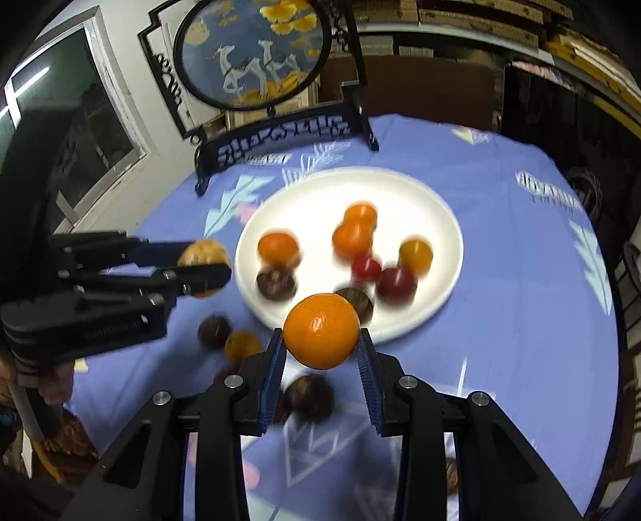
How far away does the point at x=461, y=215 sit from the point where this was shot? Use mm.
289 millimeters
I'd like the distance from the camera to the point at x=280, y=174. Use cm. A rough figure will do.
43 centimeters
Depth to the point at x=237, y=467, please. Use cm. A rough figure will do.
4 centimeters
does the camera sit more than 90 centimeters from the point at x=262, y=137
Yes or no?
no
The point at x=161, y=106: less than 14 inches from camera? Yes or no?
no
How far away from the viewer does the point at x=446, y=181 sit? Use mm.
335 millimeters
